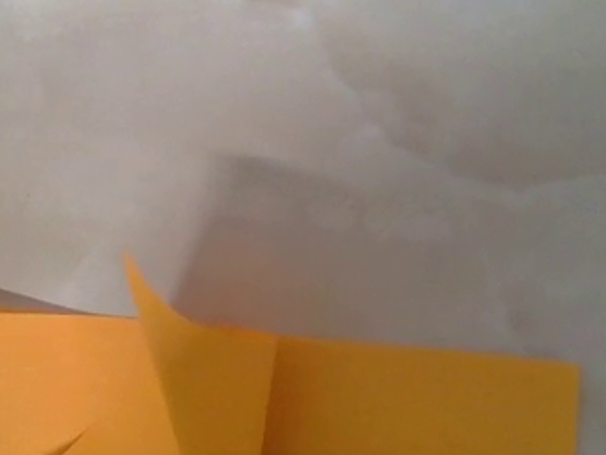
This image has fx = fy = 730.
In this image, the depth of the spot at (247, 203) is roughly eighty-nine millimetres.
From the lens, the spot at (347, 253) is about eighty-seven millimetres away.
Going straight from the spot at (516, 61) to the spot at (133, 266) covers fifty-two millimetres.
